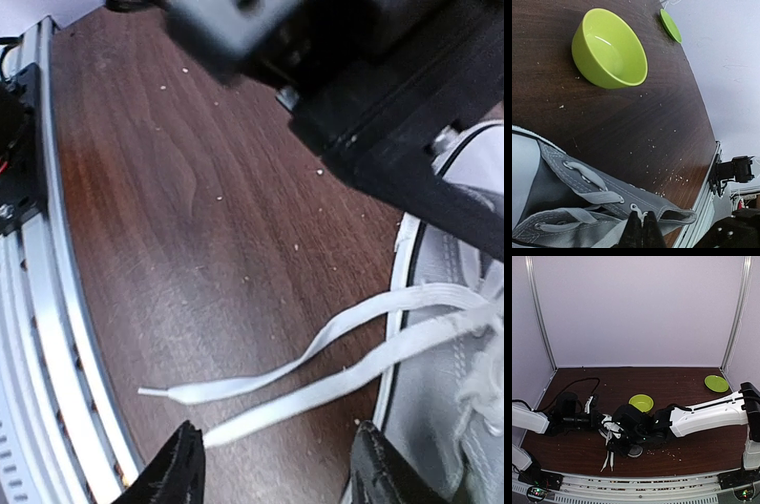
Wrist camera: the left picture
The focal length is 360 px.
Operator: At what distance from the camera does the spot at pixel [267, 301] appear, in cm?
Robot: around 18.8 cm
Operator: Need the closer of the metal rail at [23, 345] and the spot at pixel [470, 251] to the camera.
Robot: the spot at pixel [470, 251]
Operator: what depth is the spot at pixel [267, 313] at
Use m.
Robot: around 0.186 m
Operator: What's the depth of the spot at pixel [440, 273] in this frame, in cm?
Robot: around 14.7 cm
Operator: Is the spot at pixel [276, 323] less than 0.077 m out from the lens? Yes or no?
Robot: no
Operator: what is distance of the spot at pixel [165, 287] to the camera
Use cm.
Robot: around 20.2 cm
